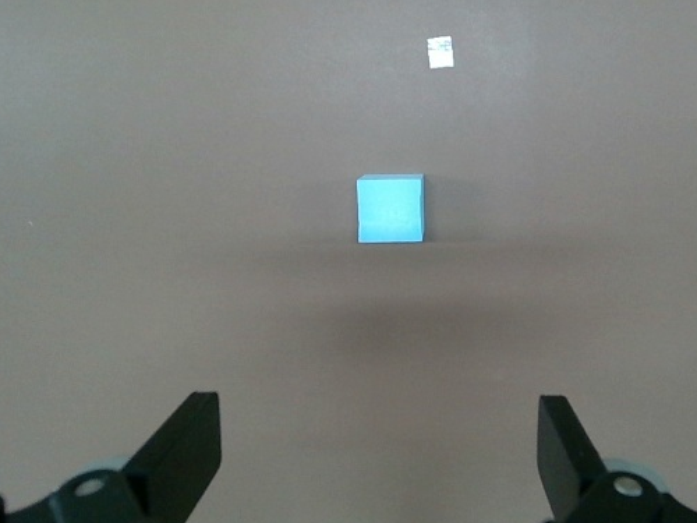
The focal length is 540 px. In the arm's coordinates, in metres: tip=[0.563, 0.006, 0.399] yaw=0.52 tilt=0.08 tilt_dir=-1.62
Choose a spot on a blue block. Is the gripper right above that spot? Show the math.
Blue block: pixel (391, 198)
Where the gripper would land: (420, 211)
Offset right in the picture ~ -0.027 m
Offset up in the picture ~ 0.013 m
Picture right, in the arm's axes = (cos(yaw), sin(yaw)) = (cos(0.52), sin(0.52)) = (0.868, 0.497)
Picture up, in the arm's axes = (-sin(yaw), cos(yaw)) = (-0.497, 0.868)
Move = offset right * picture right + offset up * picture up = -0.027 * (0.868, 0.497) + 0.013 * (-0.497, 0.868) = (-0.030, -0.002) m
Target = tip + move = (0.563, 0.006) + (-0.030, -0.002) = (0.533, 0.004) m
Distance to move = sqrt((-0.030)**2 + (-0.002)**2) = 0.030 m
Lined up (within 0.02 m)? 0.030 >= 0.02, so no
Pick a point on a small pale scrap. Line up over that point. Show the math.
Small pale scrap: pixel (441, 52)
Where the gripper would land: (420, 211)
Offset right in the picture ~ 0.022 m
Offset up in the picture ~ 0.151 m
Picture right, in the arm's axes = (cos(yaw), sin(yaw)) = (cos(0.52), sin(0.52)) = (0.868, 0.497)
Picture up, in the arm's axes = (-sin(yaw), cos(yaw)) = (-0.497, 0.868)
Move = offset right * picture right + offset up * picture up = 0.022 * (0.868, 0.497) + 0.151 * (-0.497, 0.868) = (-0.056, 0.142) m
Target = tip + move = (0.563, 0.006) + (-0.056, 0.142) = (0.507, 0.148) m
Distance to move = sqrt((-0.056)**2 + 0.142**2) = 0.153 m
Lined up before moving (within 0.02 m)? 0.153 >= 0.02, so no
